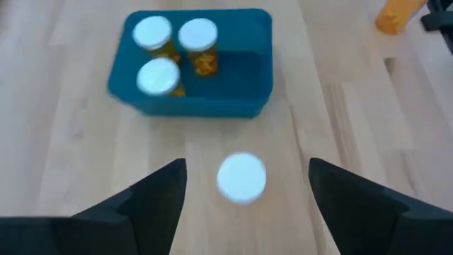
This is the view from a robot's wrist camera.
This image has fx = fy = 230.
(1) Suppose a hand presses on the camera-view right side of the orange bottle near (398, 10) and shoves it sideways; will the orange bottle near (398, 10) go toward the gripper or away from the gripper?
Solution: toward the gripper
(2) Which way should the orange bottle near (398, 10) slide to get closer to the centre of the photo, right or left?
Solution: left
